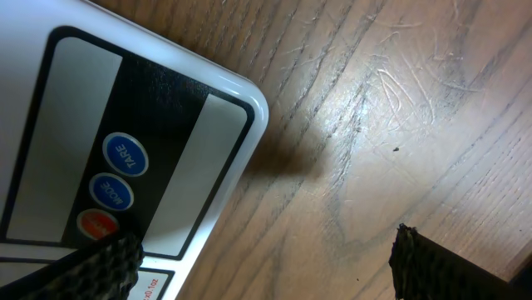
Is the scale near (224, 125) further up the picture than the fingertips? Yes.
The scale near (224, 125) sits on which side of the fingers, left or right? Left.
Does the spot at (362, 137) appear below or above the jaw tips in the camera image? Above.
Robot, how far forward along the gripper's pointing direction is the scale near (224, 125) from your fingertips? 1.0 cm.
